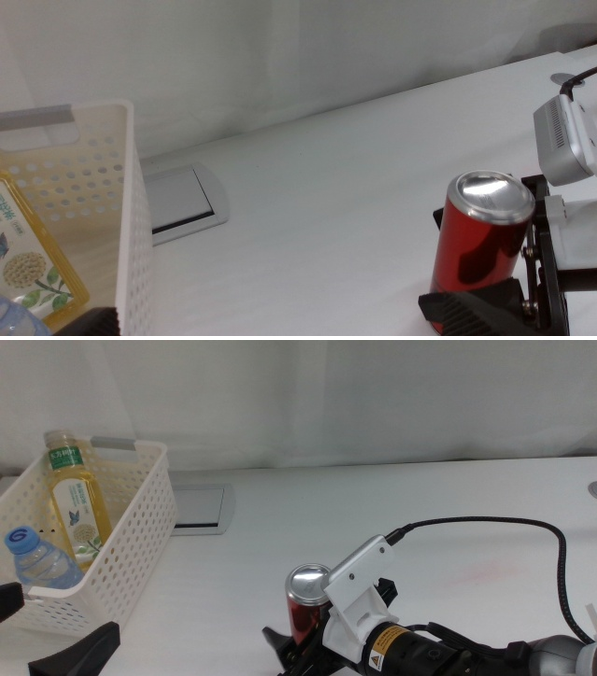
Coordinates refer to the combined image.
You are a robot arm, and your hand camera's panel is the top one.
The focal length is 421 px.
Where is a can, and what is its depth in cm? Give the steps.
Position in the image: (478, 237)
Edges: (476, 287), (493, 172)
Size in pixels = √((493 − 476)² + (287 − 172)²) = 116 px
Real size ≈ 8.3 cm
Distance = focal length × real size ÷ size in pixels = 421 × 8.3 ÷ 116 = 30.1 cm
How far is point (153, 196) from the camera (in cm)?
48.8
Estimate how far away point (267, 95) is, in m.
0.574
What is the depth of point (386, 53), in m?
0.632
